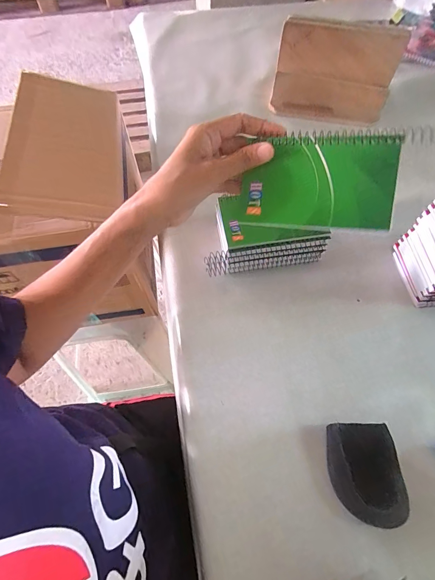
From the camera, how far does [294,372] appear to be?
0.362 meters

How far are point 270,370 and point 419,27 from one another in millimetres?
791

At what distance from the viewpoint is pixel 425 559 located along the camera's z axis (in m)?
0.290

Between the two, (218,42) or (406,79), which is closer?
(406,79)

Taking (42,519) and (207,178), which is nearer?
(42,519)

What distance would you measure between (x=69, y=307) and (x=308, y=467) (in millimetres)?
288

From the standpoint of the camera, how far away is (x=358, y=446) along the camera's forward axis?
12.38 inches

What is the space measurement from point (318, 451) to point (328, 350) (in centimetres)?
10.9

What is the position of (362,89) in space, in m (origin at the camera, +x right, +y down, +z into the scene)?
(0.241, -0.333, 0.534)

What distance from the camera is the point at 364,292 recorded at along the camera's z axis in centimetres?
41.0

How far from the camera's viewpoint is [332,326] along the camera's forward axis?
0.388 m

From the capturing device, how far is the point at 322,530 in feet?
0.979

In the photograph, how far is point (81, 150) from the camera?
446mm

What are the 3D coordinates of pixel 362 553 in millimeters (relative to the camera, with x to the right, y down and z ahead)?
(131, 238, 290)

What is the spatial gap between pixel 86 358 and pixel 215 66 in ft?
3.191

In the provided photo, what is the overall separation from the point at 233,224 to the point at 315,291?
0.135 metres

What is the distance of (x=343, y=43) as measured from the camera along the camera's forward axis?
49.5 centimetres

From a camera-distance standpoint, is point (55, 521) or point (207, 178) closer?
point (55, 521)

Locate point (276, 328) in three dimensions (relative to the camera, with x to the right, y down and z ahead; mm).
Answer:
(72, 46, 388)

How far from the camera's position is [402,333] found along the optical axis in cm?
38.1

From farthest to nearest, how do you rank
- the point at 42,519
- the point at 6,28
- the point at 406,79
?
the point at 6,28 → the point at 406,79 → the point at 42,519

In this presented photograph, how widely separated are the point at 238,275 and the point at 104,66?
80.84 inches

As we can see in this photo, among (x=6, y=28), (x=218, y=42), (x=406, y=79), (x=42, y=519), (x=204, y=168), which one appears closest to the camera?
(x=42, y=519)
